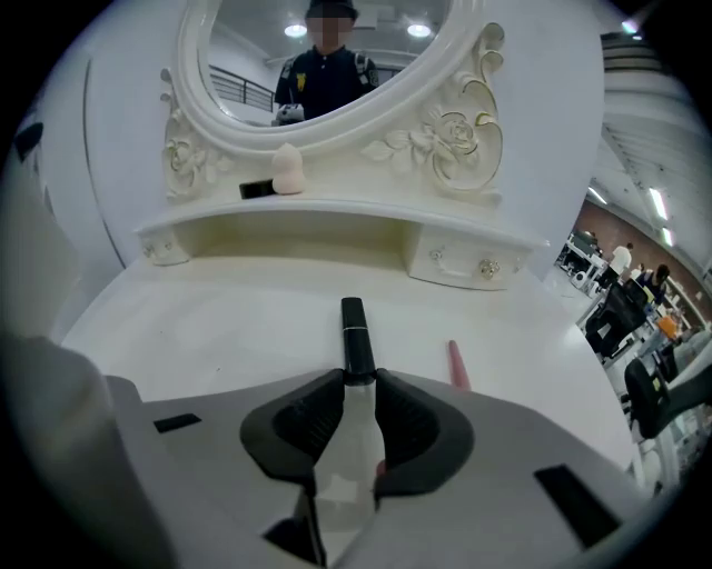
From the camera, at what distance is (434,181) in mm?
231

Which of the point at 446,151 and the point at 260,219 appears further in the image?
the point at 260,219

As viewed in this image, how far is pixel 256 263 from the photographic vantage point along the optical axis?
23.4cm

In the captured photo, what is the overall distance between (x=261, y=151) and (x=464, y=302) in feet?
1.212

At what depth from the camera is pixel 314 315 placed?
0.166 meters

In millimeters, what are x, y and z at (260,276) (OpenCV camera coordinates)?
(-135, -14, 212)

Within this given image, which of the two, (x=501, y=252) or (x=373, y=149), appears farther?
(x=373, y=149)

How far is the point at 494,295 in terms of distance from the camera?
0.647 feet

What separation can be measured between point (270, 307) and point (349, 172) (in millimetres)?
231

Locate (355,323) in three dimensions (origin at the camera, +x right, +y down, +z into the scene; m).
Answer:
(-0.003, 0.031, 0.137)

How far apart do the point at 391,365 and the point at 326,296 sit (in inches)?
4.01

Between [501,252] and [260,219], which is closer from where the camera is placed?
[501,252]

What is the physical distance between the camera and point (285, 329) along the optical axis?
15.0cm

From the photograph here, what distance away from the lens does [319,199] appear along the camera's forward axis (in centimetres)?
16.3

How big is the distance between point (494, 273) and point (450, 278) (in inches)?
2.35

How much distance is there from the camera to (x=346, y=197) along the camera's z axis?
6.73 inches

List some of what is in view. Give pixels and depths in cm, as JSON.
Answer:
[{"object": "makeup sponge", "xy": [288, 169], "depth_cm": 16.1}]

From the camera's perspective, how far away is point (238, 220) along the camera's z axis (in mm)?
281
